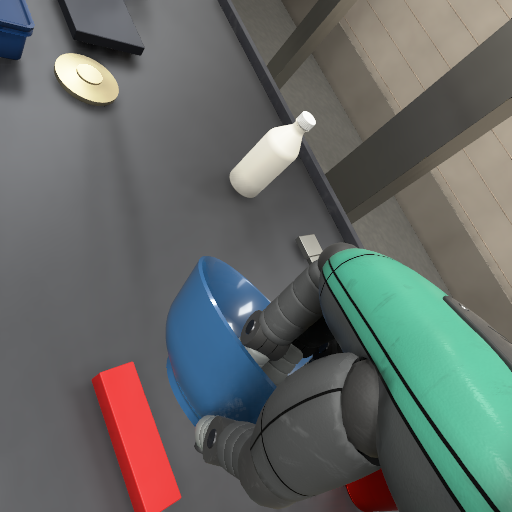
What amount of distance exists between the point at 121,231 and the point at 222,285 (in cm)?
42.5

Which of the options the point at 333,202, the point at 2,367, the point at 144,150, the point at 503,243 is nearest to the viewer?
the point at 2,367

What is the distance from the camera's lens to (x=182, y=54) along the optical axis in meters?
0.968

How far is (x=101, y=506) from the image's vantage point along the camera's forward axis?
0.454 metres

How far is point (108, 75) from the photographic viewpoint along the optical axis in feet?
2.497

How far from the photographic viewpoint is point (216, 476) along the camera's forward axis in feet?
1.799

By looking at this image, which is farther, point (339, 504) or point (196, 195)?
point (196, 195)

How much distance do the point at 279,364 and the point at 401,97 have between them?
361.1 cm

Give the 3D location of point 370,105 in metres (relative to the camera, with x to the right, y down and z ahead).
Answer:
(0.976, -1.284, 3.499)

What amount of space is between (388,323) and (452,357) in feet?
0.057

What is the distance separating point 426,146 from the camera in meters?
1.155

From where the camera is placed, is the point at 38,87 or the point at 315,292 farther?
the point at 38,87

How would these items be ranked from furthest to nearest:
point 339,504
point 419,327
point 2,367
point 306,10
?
1. point 306,10
2. point 339,504
3. point 2,367
4. point 419,327

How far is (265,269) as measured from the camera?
2.610 ft

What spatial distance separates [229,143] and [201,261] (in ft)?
2.468

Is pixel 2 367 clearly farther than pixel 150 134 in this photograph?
No

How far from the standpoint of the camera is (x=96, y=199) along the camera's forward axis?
2.088 feet

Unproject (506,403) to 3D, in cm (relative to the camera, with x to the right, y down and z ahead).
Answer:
(4.5, 2.6, 7.3)

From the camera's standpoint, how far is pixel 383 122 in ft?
11.282

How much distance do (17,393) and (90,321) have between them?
118mm

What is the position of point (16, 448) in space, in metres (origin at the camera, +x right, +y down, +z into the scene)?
(-0.253, 0.203, 0.433)

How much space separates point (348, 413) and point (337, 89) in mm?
3982

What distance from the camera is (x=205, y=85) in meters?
0.966
